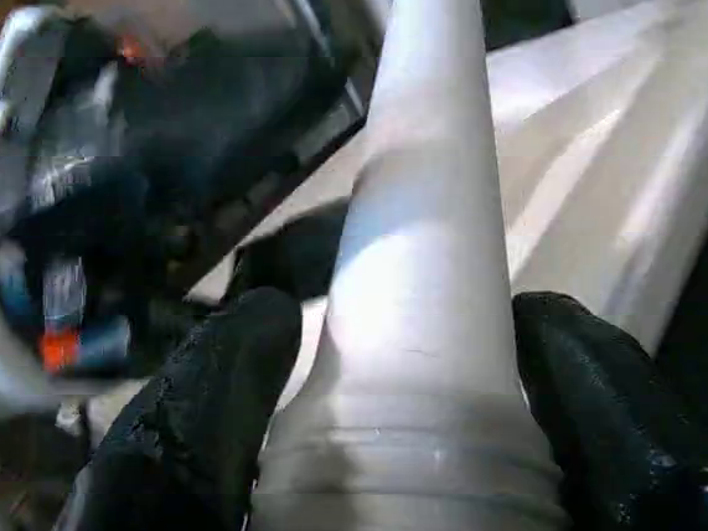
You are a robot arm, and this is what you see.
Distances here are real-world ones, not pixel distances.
1. Measure the straight-line distance from point (511, 500) to point (372, 417). Round it. Don't use digits.
two centimetres
2. Please tell me the depth of point (367, 469) as seen from the camera. Round it. Don't use digits.
seven centimetres
3. How far away from the viewer does point (341, 513) sit? Round it. Don't use digits.
six centimetres
4. What's the distance from my viewpoint to point (511, 500)? Round it. Don't use digits.
six centimetres
5. Using depth, how far is point (341, 513) from point (420, 411)? Round it. Don't use digits.
two centimetres
6. What depth does the camera see point (433, 506) at? Round it. Don't use digits.
six centimetres
7. How far is point (367, 469) located from point (528, 506)? Round it. Don't use digits.
two centimetres
8. Camera-to-point (372, 417) range? Round it. Don't use digits.
seven centimetres
